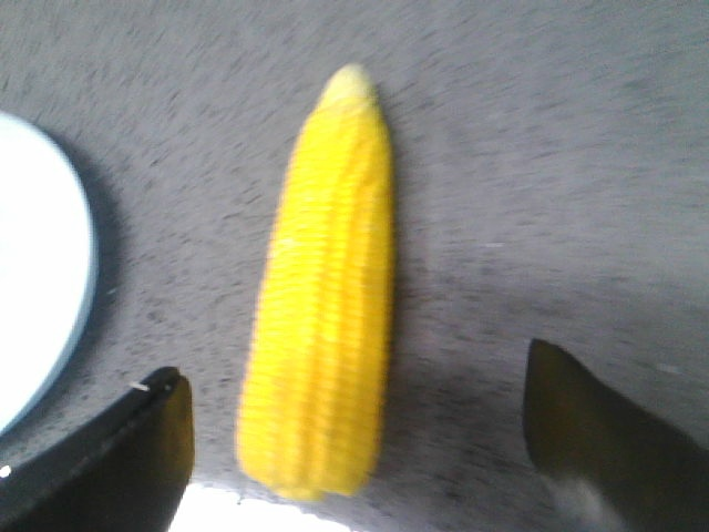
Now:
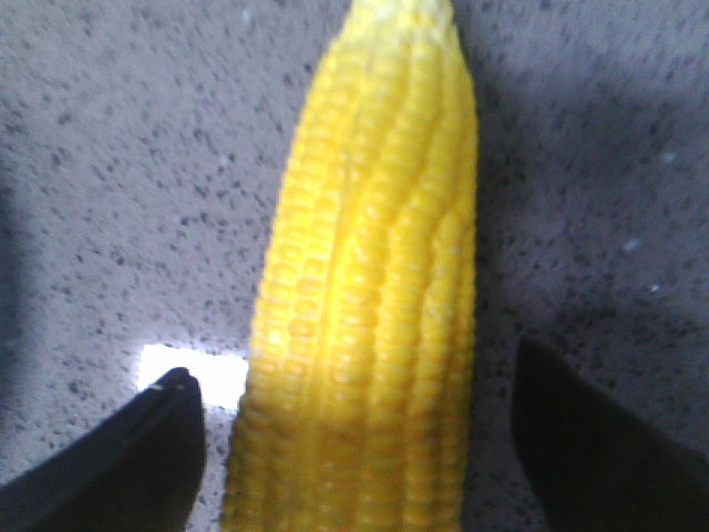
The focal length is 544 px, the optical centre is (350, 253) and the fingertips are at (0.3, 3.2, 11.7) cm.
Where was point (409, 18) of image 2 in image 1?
[352, 98]
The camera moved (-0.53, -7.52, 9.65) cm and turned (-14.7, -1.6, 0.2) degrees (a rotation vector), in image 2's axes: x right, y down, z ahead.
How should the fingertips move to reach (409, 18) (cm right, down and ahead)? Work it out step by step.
Match in image 1: (352, 98)
Lens distortion: small
Corrected for the turn = (352, 98) rotated by (14.7, 1.6, -0.2) degrees = (368, -69)
Shift in y = -69 - 18 = -87 px
Pixels from centre = -69 - 253 = -322 px
Depth = (focal length · move down - pixels from centre · move ahead) / shift = (544 · (-7.52) - (-322) · 9.65) / (-87) = (-4090.88 - (-3107.3)) / (-87) = -983.58 / (-87) = 11.3 cm
Right of the camera = (x - centre x) · depth / focal length = (409 - 350) · 11.3 / 544 = 1.2 cm
Down from the camera = (y - centre y) · depth / focal length = (18 - 253) · 11.3 / 544 = -4.9 cm
From the fingertips = (right, down, depth) - fingertips = (1.2, -4.9, 11.3) - (0.3, 3.2, 11.7) = (0.9, -8.1, -0.4) cm
Between the fingers? no
